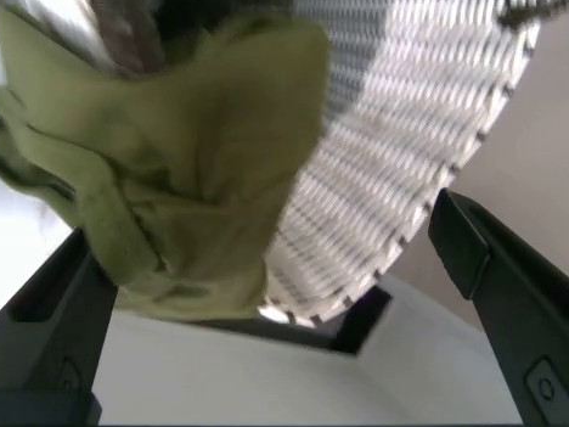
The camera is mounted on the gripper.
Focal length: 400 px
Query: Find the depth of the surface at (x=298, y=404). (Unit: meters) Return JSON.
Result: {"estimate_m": 0.70}
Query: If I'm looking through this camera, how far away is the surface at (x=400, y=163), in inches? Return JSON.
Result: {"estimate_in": 14}
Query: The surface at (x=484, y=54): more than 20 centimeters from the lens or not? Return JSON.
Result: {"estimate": true}
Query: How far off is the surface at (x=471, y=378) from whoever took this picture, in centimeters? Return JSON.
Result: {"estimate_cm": 86}
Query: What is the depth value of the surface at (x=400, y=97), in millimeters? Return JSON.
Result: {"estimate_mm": 374}
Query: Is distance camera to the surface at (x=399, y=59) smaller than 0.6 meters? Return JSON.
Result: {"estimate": true}
